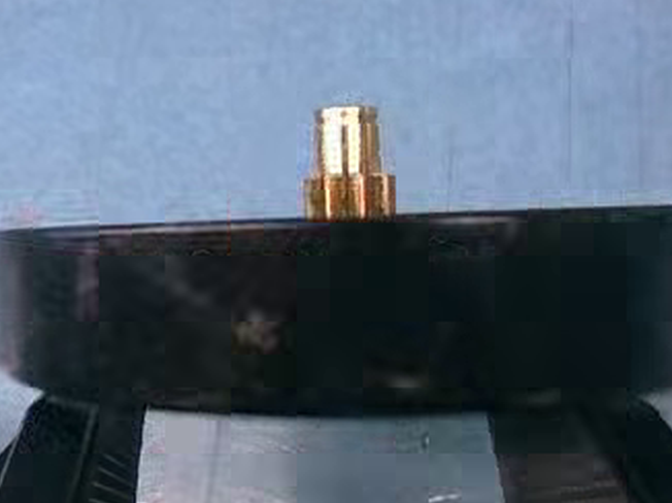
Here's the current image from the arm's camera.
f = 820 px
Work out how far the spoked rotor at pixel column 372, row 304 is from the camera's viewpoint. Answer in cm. 5.9
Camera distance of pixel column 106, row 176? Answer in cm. 18.6
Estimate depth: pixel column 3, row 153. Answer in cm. 19.8
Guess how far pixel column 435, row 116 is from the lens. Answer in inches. 6.7
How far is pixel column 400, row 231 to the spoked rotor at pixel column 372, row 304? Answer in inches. 0.2
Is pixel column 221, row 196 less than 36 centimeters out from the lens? Yep
